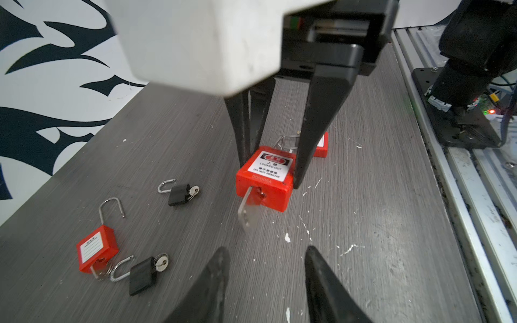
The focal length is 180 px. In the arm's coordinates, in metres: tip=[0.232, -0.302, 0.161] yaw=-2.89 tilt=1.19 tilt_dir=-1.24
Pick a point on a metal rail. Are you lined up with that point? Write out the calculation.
Metal rail: at (461, 173)
Spot straight below the gripper: (289, 292)
Error right in the image ≈ 0.254 m
Error up in the image ≈ 0.120 m
Image right, in the arm's axes = (cos(yaw), sin(yaw)) = (cos(-2.89), sin(-2.89)) = (-0.969, -0.249)
Image up, in the arm's axes = (-sin(yaw), cos(yaw)) = (0.249, -0.969)
Move = error right * image right + error up * image up = 0.254 * (-0.969, -0.249) + 0.120 * (0.249, -0.969) = (-0.216, -0.180) m
Target = tip + move = (0.232, -0.302) + (-0.216, -0.180) = (0.016, -0.482) m
Length of the move = sqrt((-0.216)^2 + (-0.180)^2) = 0.281 m
Lined up (within 0.02 m)? 0.281 >= 0.02, so no
